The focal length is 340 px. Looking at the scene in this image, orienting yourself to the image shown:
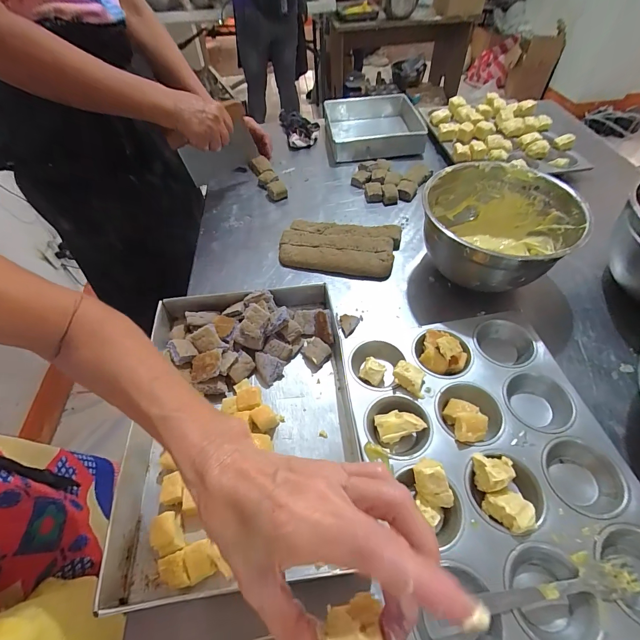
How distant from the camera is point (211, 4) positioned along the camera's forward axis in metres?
1.828

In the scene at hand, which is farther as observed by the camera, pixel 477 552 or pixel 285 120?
pixel 285 120

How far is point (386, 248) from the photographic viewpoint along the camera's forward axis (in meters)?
0.551

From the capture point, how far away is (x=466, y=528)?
0.312m

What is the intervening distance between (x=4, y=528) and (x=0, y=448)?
0.086 m

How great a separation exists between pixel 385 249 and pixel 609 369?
1.117 feet

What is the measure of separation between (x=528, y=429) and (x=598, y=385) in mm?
143

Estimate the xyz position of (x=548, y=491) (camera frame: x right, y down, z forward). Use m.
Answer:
(0.219, 0.165, 0.325)

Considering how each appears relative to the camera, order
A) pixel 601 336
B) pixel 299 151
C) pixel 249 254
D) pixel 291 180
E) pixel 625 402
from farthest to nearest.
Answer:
pixel 299 151
pixel 291 180
pixel 249 254
pixel 601 336
pixel 625 402

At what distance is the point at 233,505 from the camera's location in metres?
0.178

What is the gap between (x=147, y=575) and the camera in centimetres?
31.8

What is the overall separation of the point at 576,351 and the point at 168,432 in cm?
50.1

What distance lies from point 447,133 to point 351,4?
6.884 ft

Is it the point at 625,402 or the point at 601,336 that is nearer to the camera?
the point at 625,402

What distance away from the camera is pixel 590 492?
0.338 meters

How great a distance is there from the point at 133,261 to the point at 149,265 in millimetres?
32

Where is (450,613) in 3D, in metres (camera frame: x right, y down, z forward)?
(0.047, 0.106, 0.122)

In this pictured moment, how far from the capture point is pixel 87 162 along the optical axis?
60.7cm

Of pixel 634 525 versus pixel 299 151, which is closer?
pixel 634 525

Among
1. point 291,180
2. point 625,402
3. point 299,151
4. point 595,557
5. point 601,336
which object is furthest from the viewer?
point 299,151

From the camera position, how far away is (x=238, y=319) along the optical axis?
18.37 inches

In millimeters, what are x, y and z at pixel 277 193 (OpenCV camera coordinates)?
(-86, -253, 674)

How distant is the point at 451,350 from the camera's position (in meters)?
0.403
